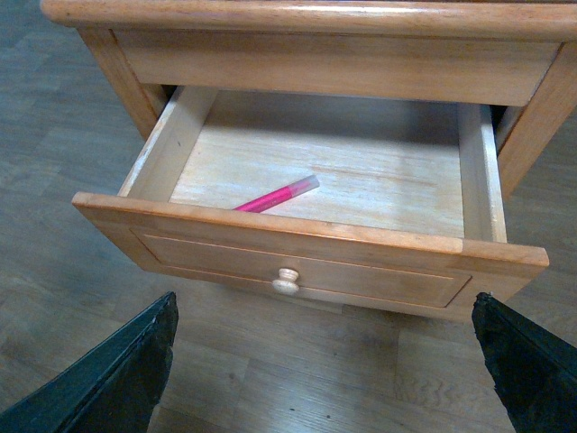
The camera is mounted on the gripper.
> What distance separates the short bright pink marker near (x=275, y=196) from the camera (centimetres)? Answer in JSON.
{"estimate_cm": 40.6}
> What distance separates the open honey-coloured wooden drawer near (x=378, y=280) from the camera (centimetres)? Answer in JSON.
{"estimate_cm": 30.9}
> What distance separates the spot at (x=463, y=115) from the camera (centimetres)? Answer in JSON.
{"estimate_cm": 42.2}
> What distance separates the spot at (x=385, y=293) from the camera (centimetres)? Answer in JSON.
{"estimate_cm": 33.0}
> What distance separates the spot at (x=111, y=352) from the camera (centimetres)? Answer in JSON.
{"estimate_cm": 7.5}
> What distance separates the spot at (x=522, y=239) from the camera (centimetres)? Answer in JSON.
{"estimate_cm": 68.0}
